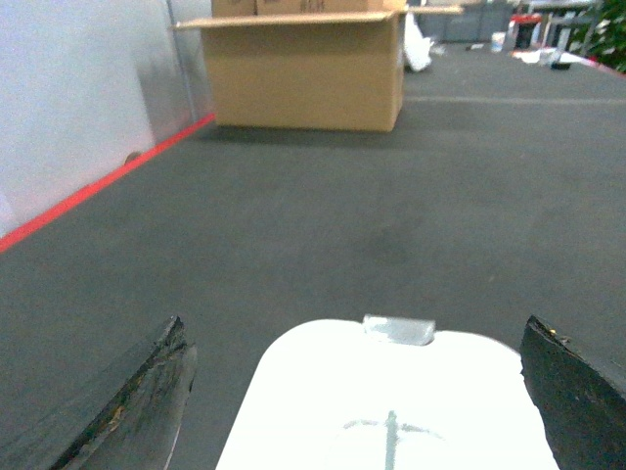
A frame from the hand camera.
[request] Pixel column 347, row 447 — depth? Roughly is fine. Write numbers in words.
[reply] Twenty-eight centimetres.
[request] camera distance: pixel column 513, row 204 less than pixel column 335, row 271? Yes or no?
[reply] No.
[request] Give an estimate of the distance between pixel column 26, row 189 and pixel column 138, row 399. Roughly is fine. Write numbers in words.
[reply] Seventy-five centimetres.
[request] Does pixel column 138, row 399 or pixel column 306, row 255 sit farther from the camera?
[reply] Pixel column 306, row 255.
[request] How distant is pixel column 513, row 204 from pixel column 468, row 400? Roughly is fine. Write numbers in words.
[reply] Forty centimetres.
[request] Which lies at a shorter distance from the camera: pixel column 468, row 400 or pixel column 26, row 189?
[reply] Pixel column 468, row 400.
